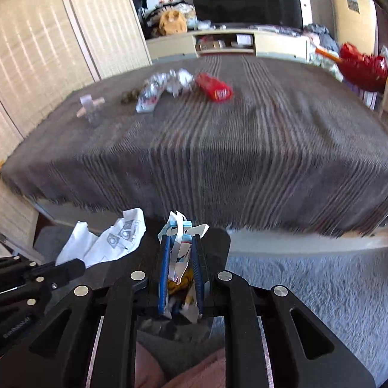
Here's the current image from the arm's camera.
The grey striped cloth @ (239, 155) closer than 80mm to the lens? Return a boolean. False
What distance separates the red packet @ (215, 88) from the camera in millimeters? That's 238mm.
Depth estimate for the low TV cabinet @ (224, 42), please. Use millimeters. Roughly 1215mm from the viewpoint.
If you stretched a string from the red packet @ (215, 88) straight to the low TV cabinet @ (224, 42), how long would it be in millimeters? My estimate is 1571mm.
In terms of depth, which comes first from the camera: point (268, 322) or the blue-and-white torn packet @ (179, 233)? It's point (268, 322).
